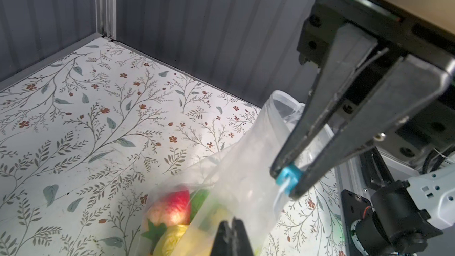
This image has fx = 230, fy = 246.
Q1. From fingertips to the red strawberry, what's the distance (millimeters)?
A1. 208

